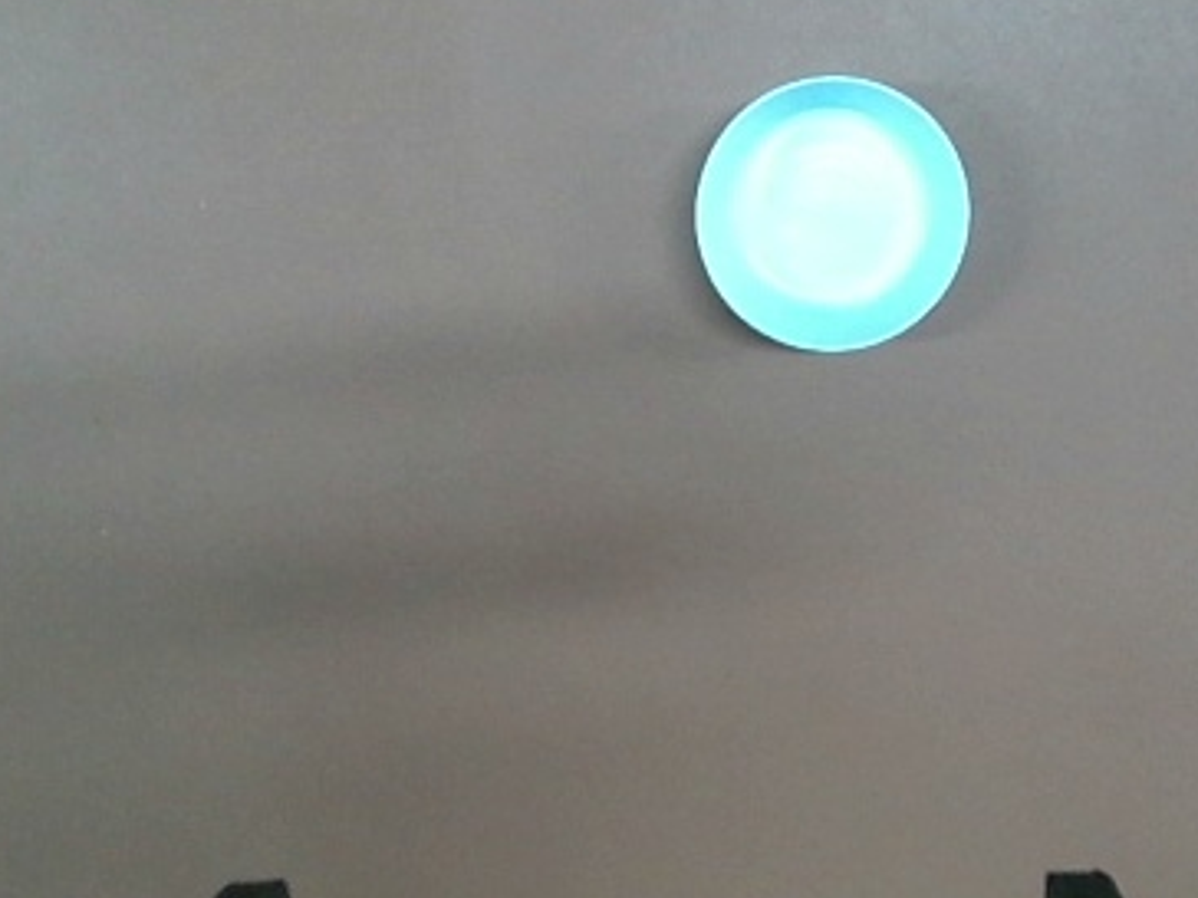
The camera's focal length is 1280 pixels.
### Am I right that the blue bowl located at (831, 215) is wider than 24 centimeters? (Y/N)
N.

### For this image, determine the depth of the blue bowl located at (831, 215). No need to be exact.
Around 0.60 meters.

